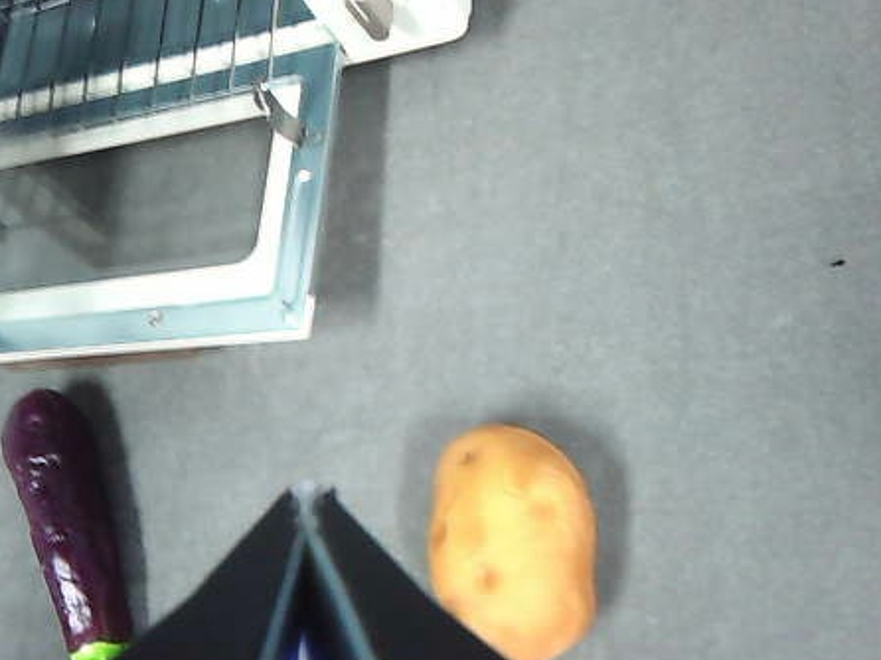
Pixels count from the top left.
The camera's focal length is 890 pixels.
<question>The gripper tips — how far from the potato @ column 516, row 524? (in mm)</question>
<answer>217 mm.</answer>
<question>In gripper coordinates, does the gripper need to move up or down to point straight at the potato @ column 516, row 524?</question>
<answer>Down.</answer>
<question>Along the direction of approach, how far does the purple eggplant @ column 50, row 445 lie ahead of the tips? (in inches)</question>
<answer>11.9 in.</answer>
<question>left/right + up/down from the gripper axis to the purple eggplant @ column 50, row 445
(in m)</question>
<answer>Left 0.138 m, down 0.150 m.</answer>
